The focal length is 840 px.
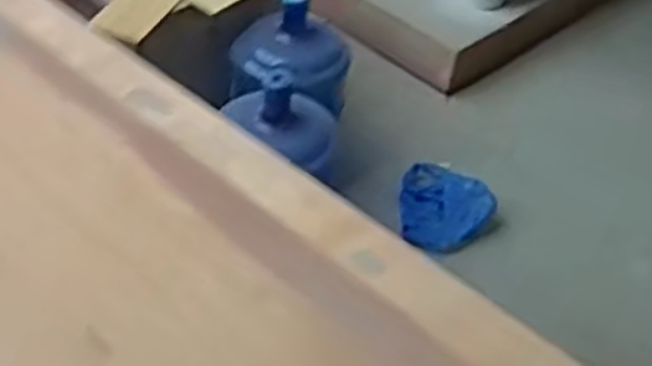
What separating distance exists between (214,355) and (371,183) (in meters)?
1.25

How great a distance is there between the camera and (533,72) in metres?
2.16

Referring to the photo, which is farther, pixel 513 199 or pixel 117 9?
pixel 513 199

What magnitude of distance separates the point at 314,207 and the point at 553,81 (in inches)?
55.07

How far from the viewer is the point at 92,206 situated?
104.4cm

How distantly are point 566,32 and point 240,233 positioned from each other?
169.8 centimetres

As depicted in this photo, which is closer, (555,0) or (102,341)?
(102,341)

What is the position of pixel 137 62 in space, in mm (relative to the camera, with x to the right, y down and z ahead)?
(-225, -145, 983)

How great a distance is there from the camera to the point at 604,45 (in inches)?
85.33

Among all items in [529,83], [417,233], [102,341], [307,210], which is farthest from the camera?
[529,83]

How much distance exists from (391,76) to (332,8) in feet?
0.77

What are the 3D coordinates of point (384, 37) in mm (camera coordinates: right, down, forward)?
(145, -376, 2221)

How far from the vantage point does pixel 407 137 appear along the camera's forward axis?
2.23 meters

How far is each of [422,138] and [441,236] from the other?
381 mm

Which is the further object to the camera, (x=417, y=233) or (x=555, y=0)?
(x=555, y=0)

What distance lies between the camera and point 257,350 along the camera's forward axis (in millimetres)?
1000

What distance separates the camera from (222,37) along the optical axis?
1.75m

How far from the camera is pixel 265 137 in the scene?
1.57 metres

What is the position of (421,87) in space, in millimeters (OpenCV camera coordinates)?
(237, -246, 2222)

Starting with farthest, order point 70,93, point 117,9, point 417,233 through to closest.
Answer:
point 417,233 > point 117,9 > point 70,93

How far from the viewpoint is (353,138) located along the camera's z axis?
89.11 inches

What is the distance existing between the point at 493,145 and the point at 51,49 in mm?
1394

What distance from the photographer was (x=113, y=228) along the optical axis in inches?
40.89
